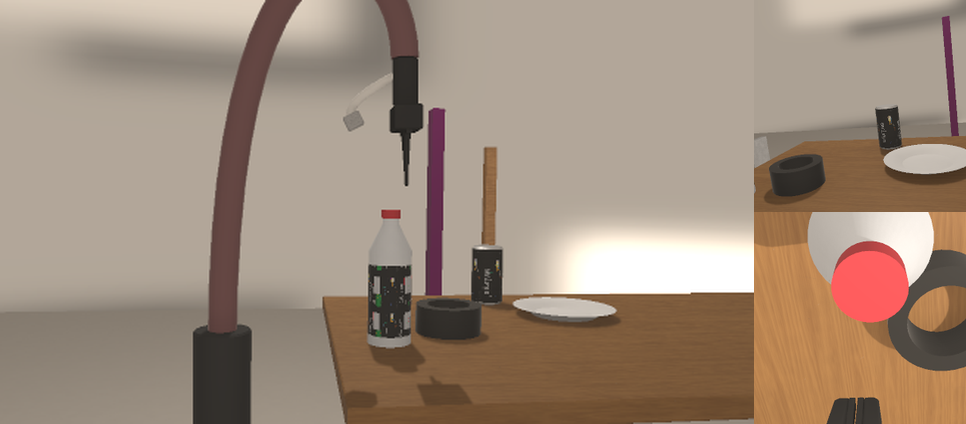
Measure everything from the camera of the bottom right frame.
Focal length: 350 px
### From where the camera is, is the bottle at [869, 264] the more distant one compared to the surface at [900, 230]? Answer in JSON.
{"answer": false}

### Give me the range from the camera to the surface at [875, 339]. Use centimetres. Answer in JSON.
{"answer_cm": 39.4}

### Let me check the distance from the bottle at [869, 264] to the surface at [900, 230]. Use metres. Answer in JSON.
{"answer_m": 0.038}

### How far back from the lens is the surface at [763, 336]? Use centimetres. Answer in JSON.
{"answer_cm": 39.7}

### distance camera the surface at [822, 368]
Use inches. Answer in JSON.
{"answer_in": 16.3}

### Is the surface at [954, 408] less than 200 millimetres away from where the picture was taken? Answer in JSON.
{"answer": false}

